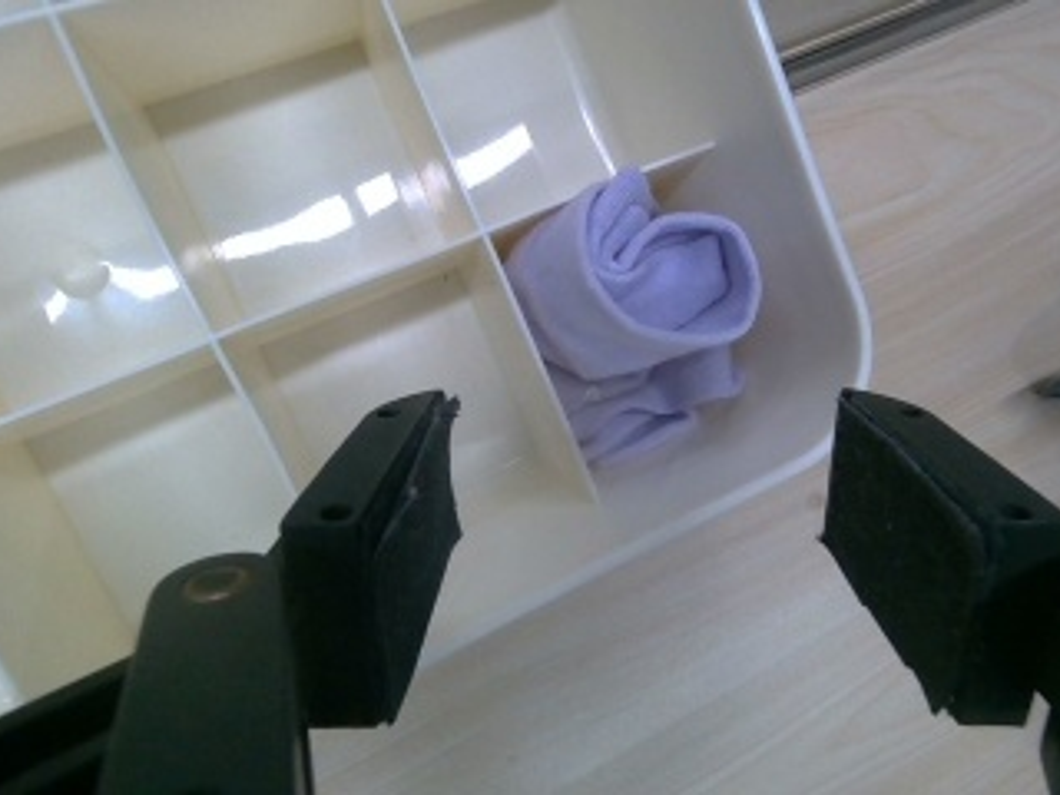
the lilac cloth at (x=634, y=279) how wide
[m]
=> 0.052 m.
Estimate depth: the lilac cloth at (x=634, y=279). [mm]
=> 151 mm.
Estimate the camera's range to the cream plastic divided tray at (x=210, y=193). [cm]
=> 17.9 cm.
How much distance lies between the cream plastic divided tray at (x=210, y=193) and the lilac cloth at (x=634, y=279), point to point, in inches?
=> 4.4 in.
